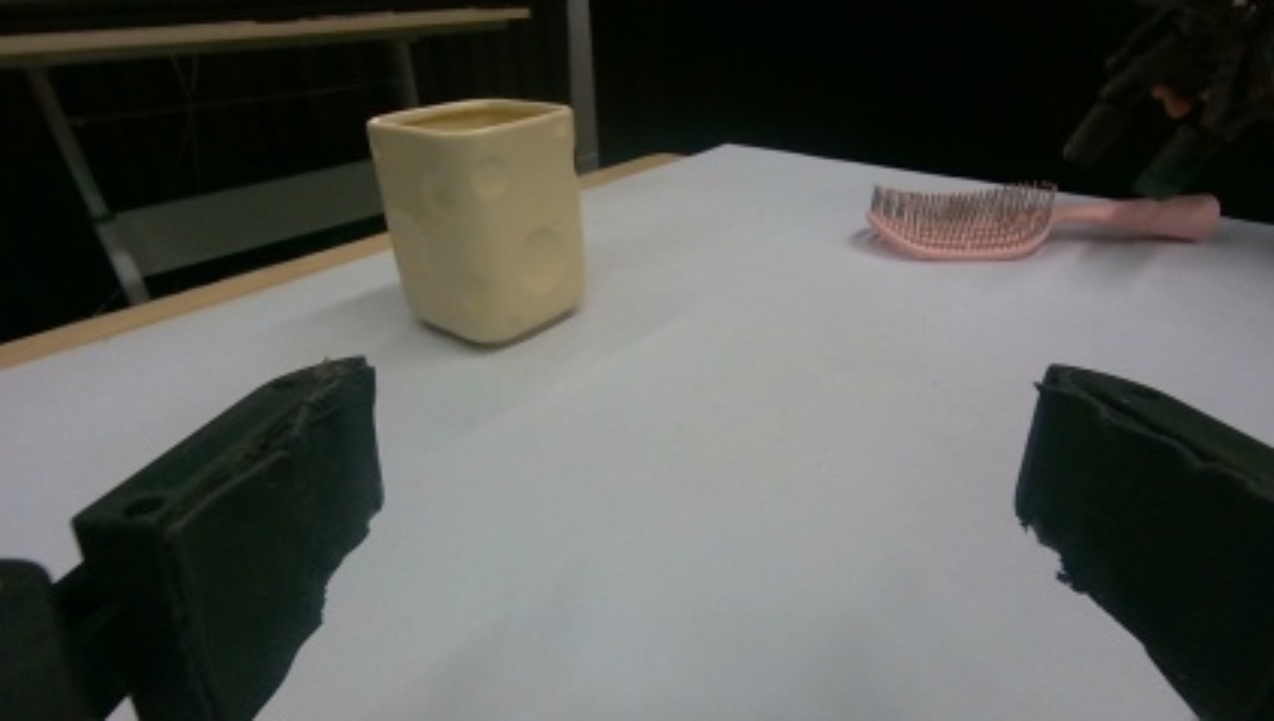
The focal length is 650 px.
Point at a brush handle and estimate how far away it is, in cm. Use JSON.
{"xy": [1179, 217], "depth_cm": 43.5}
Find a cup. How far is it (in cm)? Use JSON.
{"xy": [470, 157], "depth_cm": 28.7}
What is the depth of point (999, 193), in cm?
45.6
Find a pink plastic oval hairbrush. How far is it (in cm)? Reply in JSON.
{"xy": [990, 223], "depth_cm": 43.8}
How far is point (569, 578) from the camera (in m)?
0.21
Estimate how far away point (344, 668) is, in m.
0.18
